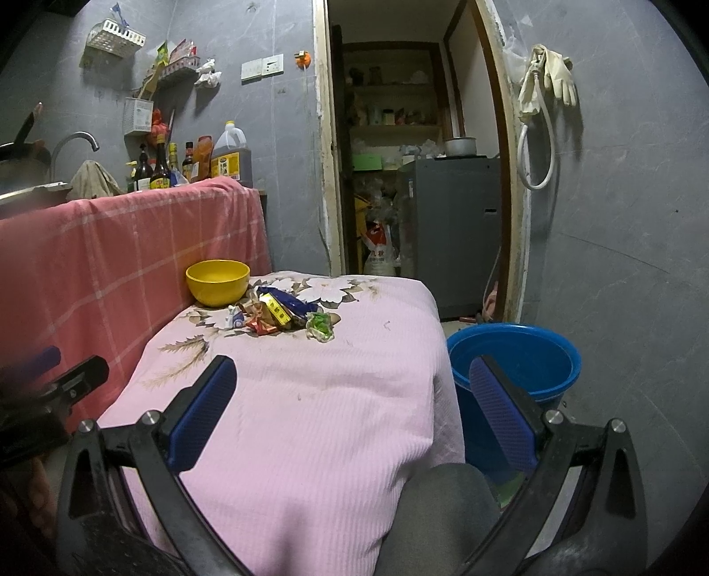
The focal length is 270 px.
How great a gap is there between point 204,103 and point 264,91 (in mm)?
272

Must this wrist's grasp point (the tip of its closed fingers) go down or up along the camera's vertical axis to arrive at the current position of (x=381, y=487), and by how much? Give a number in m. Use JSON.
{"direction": "down", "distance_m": 0.134}

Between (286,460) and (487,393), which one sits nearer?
(487,393)

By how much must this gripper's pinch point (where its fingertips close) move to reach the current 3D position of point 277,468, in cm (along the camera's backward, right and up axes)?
(-5.6, -6.2, -12.2)

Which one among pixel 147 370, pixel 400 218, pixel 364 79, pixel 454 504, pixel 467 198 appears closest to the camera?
pixel 454 504

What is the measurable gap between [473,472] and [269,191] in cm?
96.6

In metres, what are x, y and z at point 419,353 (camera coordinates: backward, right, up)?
(-0.312, 0.084, -0.087)

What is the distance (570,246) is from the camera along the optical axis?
2.314 feet

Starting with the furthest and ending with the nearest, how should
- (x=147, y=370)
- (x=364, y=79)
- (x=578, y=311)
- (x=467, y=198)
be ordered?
(x=364, y=79) → (x=467, y=198) → (x=578, y=311) → (x=147, y=370)

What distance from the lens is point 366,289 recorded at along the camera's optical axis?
49.7 cm

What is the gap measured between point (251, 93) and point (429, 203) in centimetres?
92.6

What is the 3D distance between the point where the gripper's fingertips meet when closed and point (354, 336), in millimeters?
235

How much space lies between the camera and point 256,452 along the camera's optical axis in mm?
198

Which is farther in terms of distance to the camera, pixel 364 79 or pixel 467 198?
pixel 364 79

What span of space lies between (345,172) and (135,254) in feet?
4.997

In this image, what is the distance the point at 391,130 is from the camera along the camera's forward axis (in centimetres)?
198.6

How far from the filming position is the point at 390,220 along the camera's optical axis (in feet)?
5.887

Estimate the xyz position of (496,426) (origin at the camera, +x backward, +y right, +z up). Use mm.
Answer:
(-77, 53, -52)

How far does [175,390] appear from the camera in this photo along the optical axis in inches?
10.45

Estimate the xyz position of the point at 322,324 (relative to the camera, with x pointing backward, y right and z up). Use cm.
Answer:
(-36.9, -3.6, -5.9)

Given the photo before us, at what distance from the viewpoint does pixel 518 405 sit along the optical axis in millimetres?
69

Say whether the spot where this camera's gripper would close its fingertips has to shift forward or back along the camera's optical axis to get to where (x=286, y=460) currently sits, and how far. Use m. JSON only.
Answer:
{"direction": "forward", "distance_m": 0.065}

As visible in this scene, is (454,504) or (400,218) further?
(400,218)

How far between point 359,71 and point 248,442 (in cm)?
250.0

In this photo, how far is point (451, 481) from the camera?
18.8 cm

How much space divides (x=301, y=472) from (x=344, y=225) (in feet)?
3.095

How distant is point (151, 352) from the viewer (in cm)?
33.0
